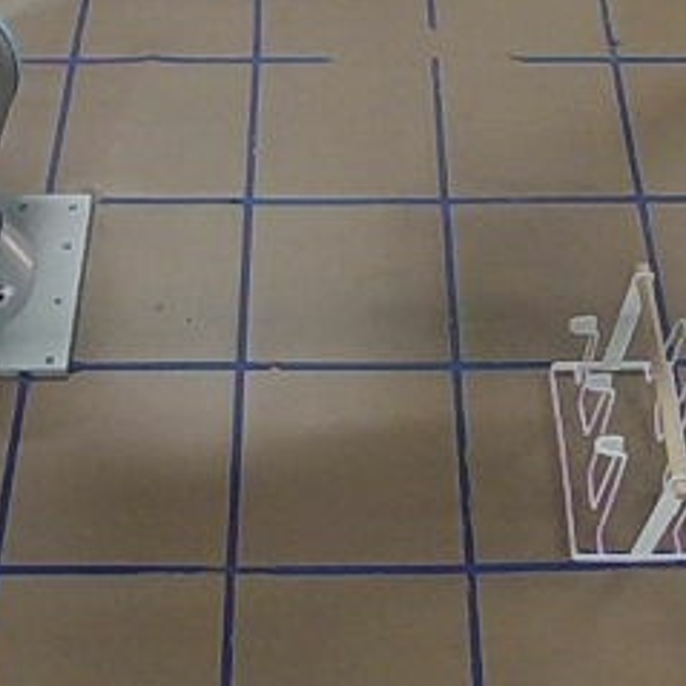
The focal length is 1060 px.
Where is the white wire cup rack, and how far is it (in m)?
(635, 469), 1.114 m
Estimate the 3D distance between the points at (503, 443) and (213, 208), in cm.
46.6
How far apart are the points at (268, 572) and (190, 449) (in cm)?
16.6
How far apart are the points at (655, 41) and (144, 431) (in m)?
0.88
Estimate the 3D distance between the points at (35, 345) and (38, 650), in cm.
34.5
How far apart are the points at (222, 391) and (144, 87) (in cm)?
48.5
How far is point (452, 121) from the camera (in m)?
1.36
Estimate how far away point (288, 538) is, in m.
1.08
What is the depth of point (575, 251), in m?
1.26
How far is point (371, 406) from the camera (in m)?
1.16
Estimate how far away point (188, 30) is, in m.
1.45
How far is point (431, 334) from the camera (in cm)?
120.1
